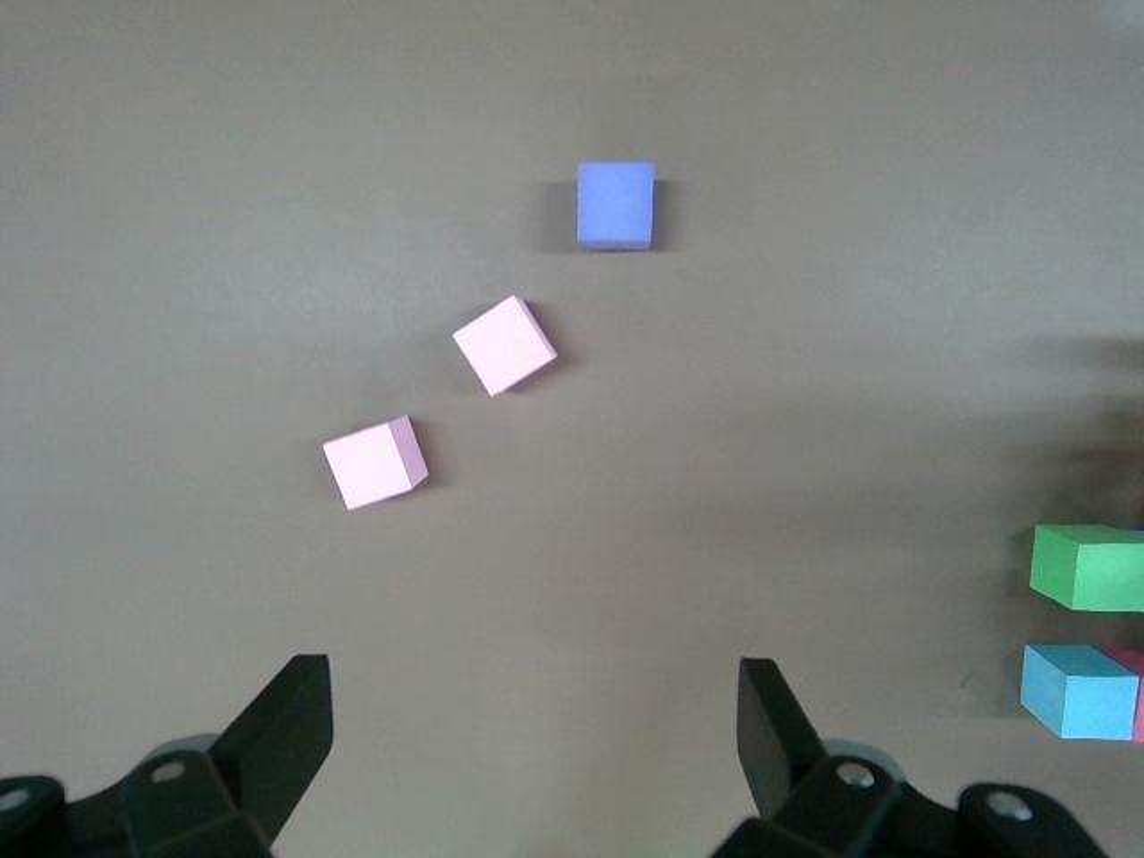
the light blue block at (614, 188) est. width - 6.0 centimetres
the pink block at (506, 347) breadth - 6.2 centimetres
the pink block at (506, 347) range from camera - 56.8 centimetres
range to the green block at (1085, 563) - 57.2 centimetres
